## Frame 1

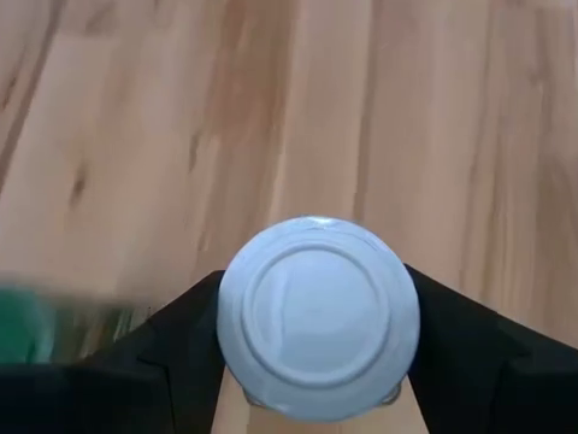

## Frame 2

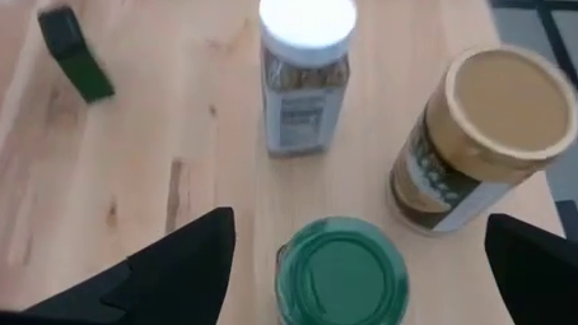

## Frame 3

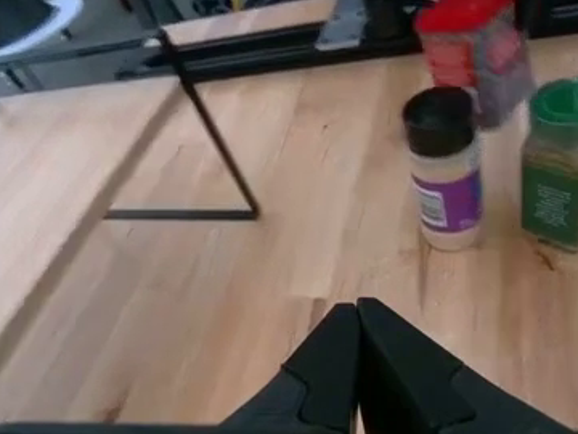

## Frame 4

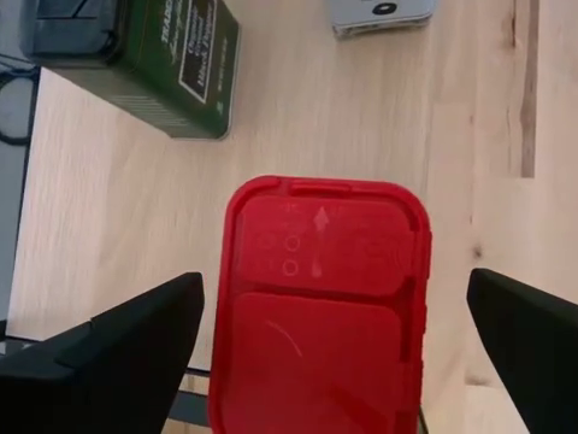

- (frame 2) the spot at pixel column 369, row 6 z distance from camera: 13.2 inches
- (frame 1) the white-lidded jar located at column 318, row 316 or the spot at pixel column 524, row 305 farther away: The spot at pixel column 524, row 305
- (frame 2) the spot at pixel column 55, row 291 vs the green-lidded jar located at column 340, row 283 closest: The green-lidded jar located at column 340, row 283
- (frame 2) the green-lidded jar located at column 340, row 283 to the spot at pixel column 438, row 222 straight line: 4.4 inches
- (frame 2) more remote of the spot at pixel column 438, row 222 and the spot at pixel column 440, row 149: The spot at pixel column 438, row 222
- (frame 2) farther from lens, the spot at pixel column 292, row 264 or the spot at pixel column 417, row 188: The spot at pixel column 417, row 188
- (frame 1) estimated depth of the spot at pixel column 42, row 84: 10.3 inches
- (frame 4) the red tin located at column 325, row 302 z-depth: 3.3 inches
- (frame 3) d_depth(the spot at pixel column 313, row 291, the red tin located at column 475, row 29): 3.1 inches
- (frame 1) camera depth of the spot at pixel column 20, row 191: 9.4 inches
